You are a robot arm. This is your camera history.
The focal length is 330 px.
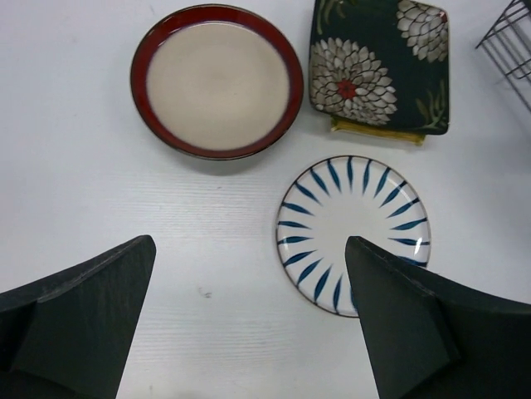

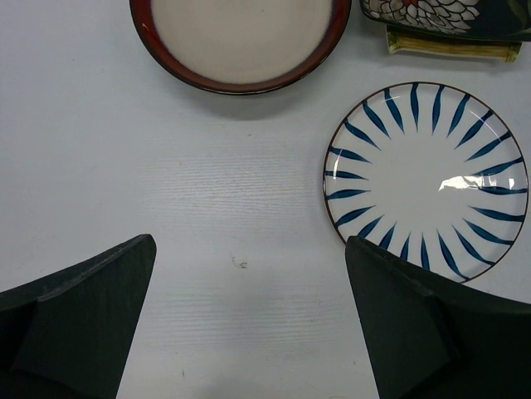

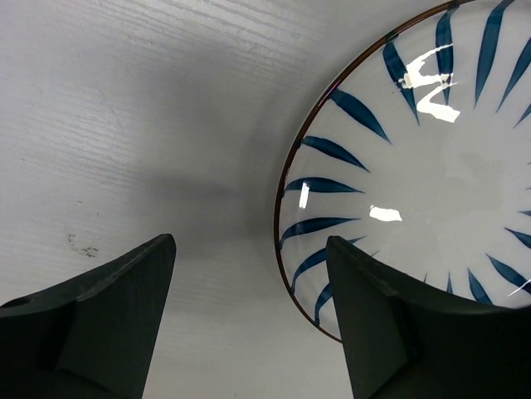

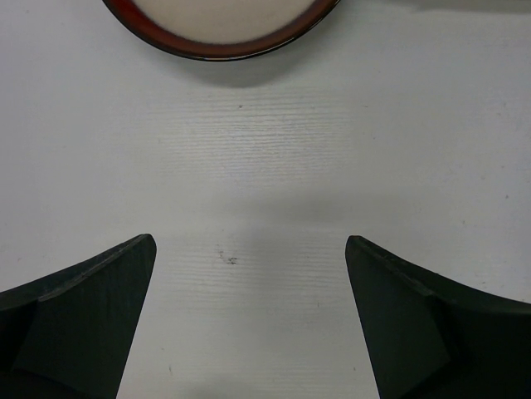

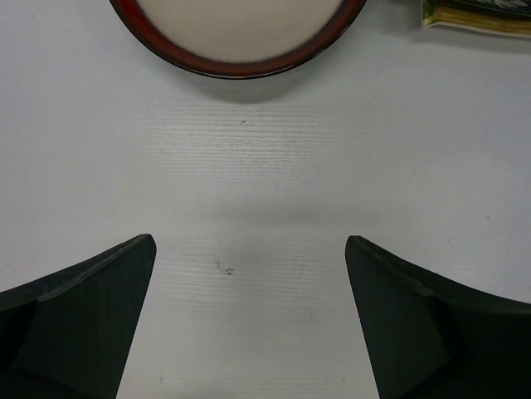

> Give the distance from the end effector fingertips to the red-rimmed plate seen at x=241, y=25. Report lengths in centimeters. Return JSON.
{"answer_cm": 19.5}
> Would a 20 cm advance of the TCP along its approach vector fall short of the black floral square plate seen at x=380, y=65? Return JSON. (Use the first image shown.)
{"answer": true}
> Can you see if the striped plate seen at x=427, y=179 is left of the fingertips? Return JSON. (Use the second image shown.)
{"answer": false}
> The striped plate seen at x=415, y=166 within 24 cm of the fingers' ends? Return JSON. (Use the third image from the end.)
{"answer": true}
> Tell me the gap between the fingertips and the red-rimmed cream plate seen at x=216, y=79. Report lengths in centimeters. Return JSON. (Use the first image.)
{"answer_cm": 30.5}
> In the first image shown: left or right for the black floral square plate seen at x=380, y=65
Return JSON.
{"answer": "right"}
